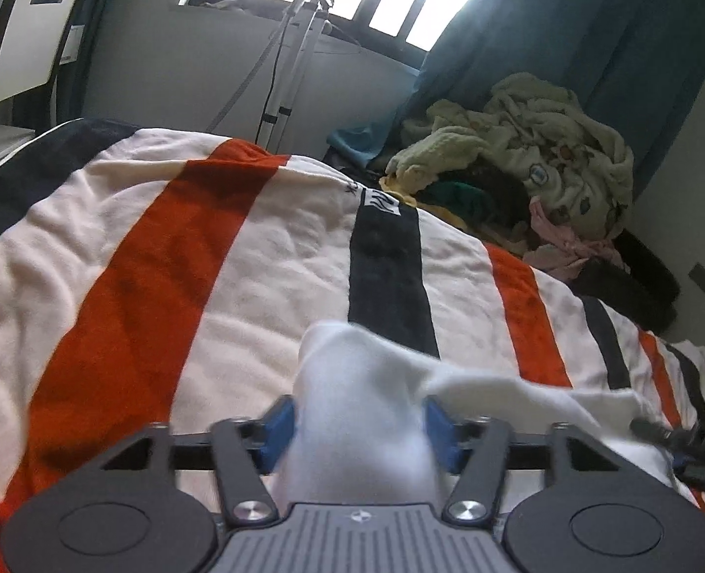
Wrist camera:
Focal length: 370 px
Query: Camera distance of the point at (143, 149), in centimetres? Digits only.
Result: 34.7
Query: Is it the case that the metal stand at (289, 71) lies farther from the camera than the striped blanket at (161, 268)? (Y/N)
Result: Y
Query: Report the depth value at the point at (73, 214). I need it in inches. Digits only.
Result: 9.6
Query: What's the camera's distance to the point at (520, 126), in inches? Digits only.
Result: 48.9
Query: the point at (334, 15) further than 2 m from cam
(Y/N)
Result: N
